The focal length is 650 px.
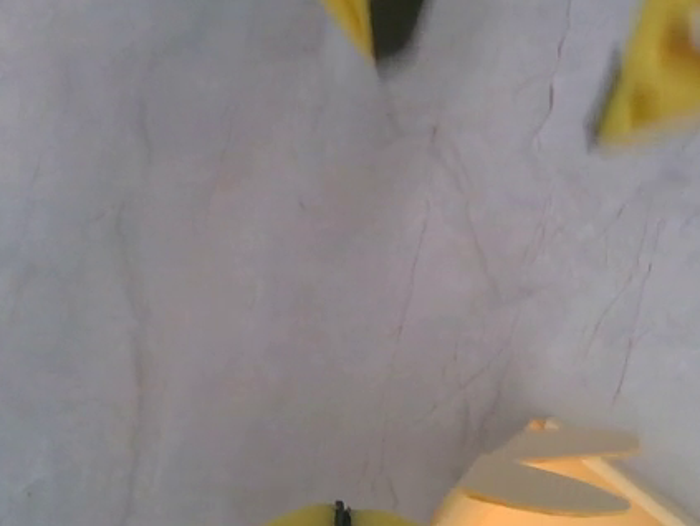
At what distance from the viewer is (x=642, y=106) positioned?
11.7cm

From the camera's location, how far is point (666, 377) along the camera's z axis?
0.875 feet

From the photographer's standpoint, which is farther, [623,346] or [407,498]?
[407,498]

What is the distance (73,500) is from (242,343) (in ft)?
0.469

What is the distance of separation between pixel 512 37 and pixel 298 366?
187 millimetres

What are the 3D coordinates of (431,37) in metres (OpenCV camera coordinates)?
(0.039, -0.109, 0.321)

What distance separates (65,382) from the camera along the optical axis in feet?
1.231

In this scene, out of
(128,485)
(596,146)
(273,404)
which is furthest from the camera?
(128,485)

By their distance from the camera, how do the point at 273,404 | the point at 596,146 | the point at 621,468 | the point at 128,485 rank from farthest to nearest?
the point at 128,485 > the point at 273,404 > the point at 596,146 > the point at 621,468

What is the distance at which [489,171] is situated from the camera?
30.4 centimetres

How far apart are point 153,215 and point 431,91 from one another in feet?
0.548

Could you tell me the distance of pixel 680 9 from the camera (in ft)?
0.334

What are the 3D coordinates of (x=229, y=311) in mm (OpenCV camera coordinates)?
(-64, 26, 342)

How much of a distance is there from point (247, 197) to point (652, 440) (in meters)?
0.225

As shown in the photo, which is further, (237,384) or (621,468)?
(237,384)

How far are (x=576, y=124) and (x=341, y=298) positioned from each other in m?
0.134

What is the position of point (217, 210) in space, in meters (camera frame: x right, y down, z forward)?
(-0.071, -0.028, 0.352)

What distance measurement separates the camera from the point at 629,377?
272mm

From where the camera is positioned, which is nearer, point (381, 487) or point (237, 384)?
point (381, 487)

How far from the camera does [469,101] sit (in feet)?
1.019

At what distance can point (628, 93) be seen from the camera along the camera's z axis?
11.7cm

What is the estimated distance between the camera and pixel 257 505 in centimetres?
32.4

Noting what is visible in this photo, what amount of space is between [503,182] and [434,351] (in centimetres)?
8.4
